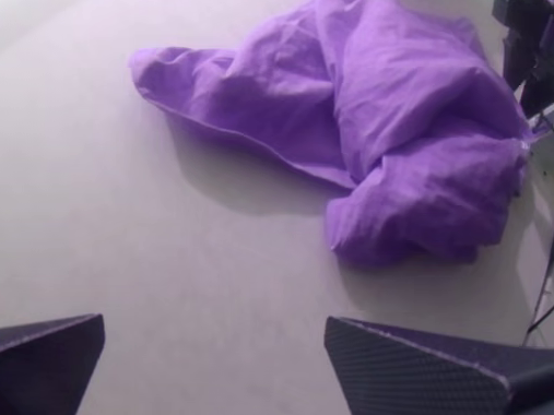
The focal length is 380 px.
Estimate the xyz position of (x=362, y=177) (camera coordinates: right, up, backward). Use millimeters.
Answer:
(73, 26, -316)

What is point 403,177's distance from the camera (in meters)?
0.268

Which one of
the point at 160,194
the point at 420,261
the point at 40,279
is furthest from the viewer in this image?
the point at 420,261

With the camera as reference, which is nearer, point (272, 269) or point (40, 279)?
point (40, 279)

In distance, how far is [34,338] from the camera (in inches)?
2.45

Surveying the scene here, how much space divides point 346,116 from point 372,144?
3.7 cm

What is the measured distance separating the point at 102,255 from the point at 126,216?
1.37 inches

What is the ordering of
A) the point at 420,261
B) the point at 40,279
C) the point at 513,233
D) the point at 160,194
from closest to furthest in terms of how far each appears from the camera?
the point at 40,279, the point at 160,194, the point at 420,261, the point at 513,233

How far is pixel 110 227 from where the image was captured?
0.864 ft

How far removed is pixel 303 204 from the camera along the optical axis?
0.320 metres

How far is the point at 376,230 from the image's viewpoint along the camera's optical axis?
273mm

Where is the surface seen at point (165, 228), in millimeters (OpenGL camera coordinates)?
(-84, -16, -277)

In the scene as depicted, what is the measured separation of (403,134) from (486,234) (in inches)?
4.30

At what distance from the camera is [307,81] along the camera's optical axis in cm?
32.4

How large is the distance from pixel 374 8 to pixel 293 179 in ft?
0.647

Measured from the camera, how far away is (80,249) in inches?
9.86

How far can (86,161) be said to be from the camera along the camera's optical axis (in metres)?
0.272

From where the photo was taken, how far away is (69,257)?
24.6 centimetres

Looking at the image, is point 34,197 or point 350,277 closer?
point 34,197

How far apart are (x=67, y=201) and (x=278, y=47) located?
0.729ft

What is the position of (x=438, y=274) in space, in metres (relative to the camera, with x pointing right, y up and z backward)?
(0.163, -0.063, -0.348)

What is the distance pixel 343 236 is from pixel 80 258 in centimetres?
19.8
